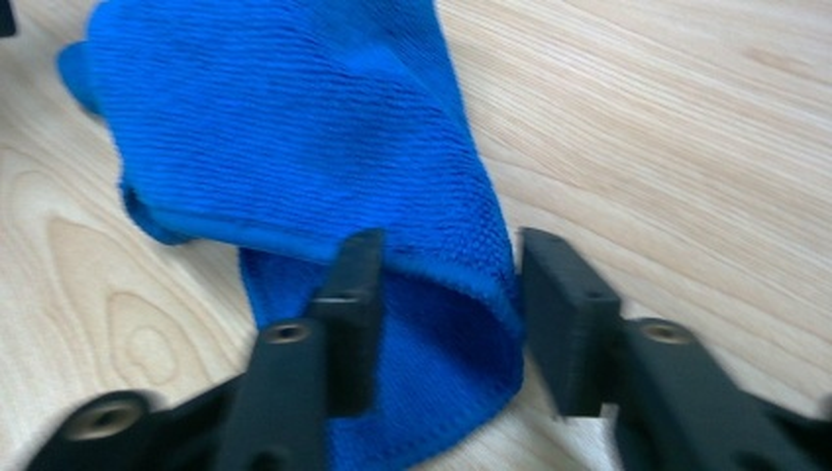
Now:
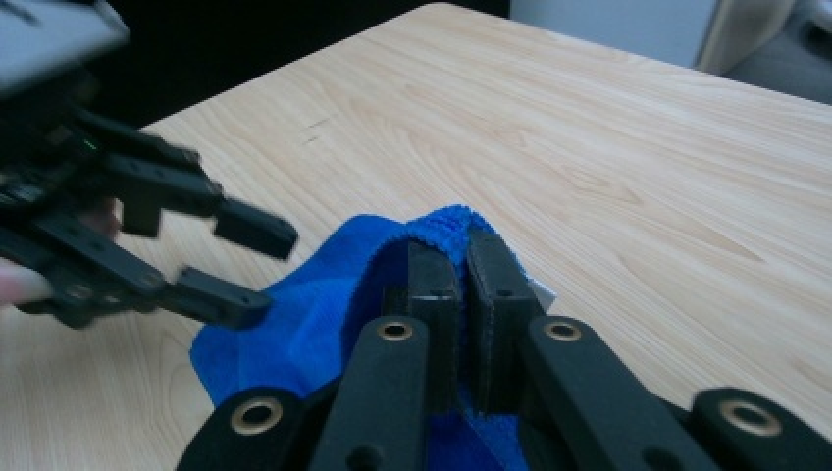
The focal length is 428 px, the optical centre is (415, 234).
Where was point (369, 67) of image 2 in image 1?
out of view
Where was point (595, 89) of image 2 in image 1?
out of view
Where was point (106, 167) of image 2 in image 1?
out of view
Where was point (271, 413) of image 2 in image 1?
on the gripper
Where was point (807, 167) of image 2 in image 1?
out of view
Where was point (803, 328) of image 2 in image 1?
[760, 18]
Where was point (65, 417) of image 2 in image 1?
out of view
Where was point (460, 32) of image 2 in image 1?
out of view
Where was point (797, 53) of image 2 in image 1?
out of view
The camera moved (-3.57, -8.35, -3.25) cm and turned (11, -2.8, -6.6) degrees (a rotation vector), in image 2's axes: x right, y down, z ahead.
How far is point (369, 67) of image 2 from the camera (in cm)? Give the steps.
In image 1: out of view, so can't triangulate
Estimated depth ~ 47.2 cm
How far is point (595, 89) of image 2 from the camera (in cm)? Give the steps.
In image 1: out of view, so can't triangulate
Estimated depth ~ 38.5 cm
